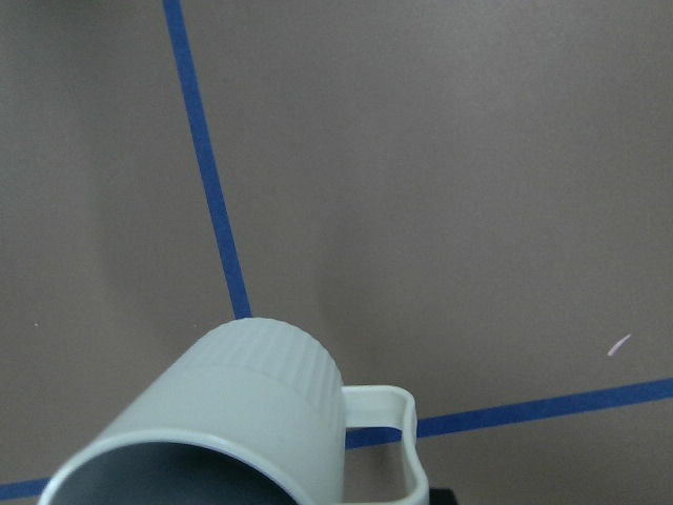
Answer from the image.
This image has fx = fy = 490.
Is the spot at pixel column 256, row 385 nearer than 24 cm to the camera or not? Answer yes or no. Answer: Yes
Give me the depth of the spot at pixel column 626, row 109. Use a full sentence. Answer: The spot at pixel column 626, row 109 has a depth from the camera of 24.4 cm.
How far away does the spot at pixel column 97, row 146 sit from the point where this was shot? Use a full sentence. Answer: The photo places the spot at pixel column 97, row 146 at a depth of 28.3 cm.
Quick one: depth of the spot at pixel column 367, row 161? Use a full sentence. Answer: The spot at pixel column 367, row 161 sits 26.2 cm from the camera.
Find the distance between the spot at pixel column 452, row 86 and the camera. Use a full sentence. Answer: The estimated depth of the spot at pixel column 452, row 86 from the camera is 25.5 cm.
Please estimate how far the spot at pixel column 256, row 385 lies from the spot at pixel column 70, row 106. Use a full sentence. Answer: The actual distance between the spot at pixel column 256, row 385 and the spot at pixel column 70, row 106 is close to 23.1 cm.
